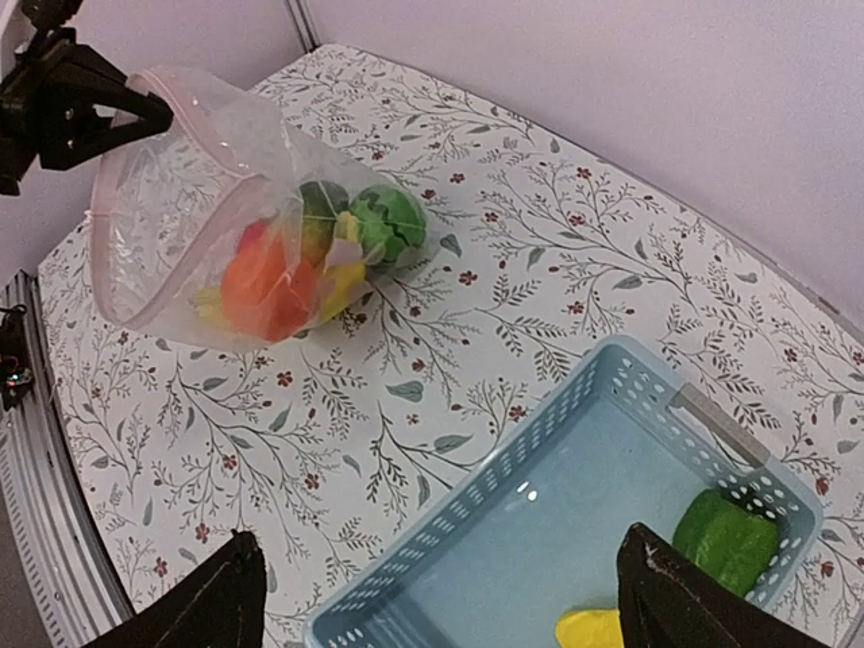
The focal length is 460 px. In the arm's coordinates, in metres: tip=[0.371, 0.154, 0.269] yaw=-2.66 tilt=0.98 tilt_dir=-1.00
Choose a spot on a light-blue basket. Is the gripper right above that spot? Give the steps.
Light-blue basket: pixel (517, 547)
Spot straight below the gripper: (488, 563)
Offset right in the image ≈ 0.023 m
Offset up in the image ≈ 0.011 m
Image right, in the arm's axes = (cos(yaw), sin(yaw)) = (cos(-2.66), sin(-2.66)) = (-0.886, -0.463)
Image up, in the arm's axes = (-sin(yaw), cos(yaw)) = (0.463, -0.886)
Move = offset right * image right + offset up * image up = 0.023 * (-0.886, -0.463) + 0.011 * (0.463, -0.886) = (-0.015, -0.020) m
New position = tip + move = (0.371, 0.154) + (-0.015, -0.020) = (0.356, 0.134) m
Distance to move = sqrt((-0.015)^2 + (-0.020)^2) = 0.025 m
Lined up (within 0.02 m)? 0.025 >= 0.02, so no
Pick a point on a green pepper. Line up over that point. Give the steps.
Green pepper: pixel (731, 543)
Spot straight below the gripper: (488, 563)
Offset right in the image ≈ 0.162 m
Offset up in the image ≈ -0.012 m (measured in the arm's xy plane; from this camera angle, the point appears above the landing spot)
Image right, in the arm's axes = (cos(yaw), sin(yaw)) = (cos(-2.66), sin(-2.66)) = (-0.886, -0.463)
Image up, in the arm's axes = (-sin(yaw), cos(yaw)) = (0.463, -0.886)
Move = offset right * image right + offset up * image up = 0.162 * (-0.886, -0.463) + (-0.012) * (0.463, -0.886) = (-0.149, -0.064) m
New position = tip + move = (0.371, 0.154) + (-0.149, -0.064) = (0.222, 0.090) m
Distance to move = sqrt((-0.149)^2 + (-0.064)^2) = 0.162 m
Lined up already (within 0.02 m)? 0.162 >= 0.02, so no
